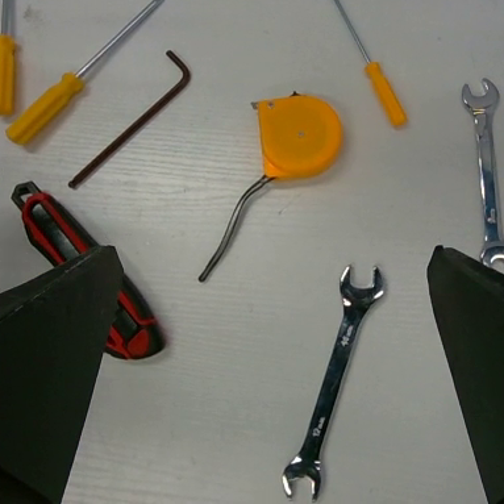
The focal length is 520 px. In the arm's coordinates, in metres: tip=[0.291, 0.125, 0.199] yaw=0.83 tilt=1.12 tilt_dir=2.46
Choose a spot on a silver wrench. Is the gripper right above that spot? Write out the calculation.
Silver wrench: at (334, 391)
Going straight down, the gripper lands at: (315, 296)
Gap right in the picture ≈ 0.011 m
Gap up in the picture ≈ -0.058 m
Picture right, in the arm's axes = (cos(yaw), sin(yaw)) = (cos(0.83), sin(0.83)) = (0.675, 0.738)
Picture up, in the arm's axes = (-sin(yaw), cos(yaw)) = (-0.738, 0.675)
Move = gap right · picture right + gap up · picture up = 0.011 · (0.675, 0.738) + (-0.058) · (-0.738, 0.675) = (0.050, -0.031) m
Target = tip + move = (0.291, 0.125) + (0.050, -0.031) = (0.341, 0.094) m
Length of the move = √(0.050² + (-0.031)²) = 0.059 m
Lined up (within 0.02 m)? 0.059 ≥ 0.02, so no
